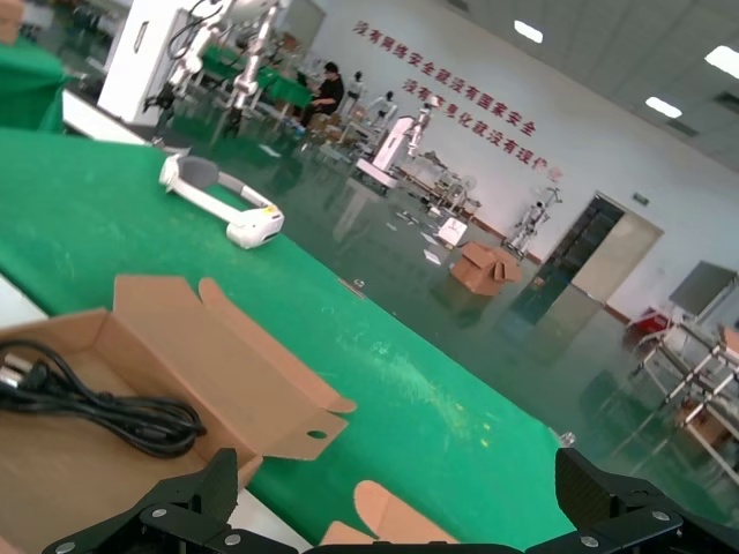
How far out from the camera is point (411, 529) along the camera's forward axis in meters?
0.410

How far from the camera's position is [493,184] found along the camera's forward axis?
651.5cm

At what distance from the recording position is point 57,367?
42.2cm

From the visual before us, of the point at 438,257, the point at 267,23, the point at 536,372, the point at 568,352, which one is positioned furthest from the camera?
the point at 438,257

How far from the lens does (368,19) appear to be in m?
6.692

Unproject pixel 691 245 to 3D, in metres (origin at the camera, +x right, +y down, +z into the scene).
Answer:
(4.256, -0.449, 5.959)

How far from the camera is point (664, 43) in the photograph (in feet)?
14.741

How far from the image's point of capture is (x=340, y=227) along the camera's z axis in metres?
4.215

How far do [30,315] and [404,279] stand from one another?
3506mm

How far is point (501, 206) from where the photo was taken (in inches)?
256.53

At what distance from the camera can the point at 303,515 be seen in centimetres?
46.0

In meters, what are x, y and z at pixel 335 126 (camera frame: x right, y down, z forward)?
(-0.530, -2.245, 6.644)

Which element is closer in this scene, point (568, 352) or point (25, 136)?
point (25, 136)

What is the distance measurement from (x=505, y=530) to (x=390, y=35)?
7196 millimetres

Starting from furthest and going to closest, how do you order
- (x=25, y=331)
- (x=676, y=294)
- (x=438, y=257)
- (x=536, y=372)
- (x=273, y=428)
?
(x=676, y=294) > (x=438, y=257) > (x=536, y=372) > (x=273, y=428) > (x=25, y=331)

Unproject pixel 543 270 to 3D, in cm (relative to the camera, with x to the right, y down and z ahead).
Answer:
(245.2, -11.9, 644.7)

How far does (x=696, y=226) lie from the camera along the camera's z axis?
233.63 inches

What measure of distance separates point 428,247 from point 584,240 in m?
2.535

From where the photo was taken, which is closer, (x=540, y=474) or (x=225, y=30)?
(x=540, y=474)

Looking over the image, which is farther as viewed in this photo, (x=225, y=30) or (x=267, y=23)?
(x=267, y=23)

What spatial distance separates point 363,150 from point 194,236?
618.1 centimetres

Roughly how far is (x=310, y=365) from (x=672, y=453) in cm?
414.6

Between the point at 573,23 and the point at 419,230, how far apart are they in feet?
9.511
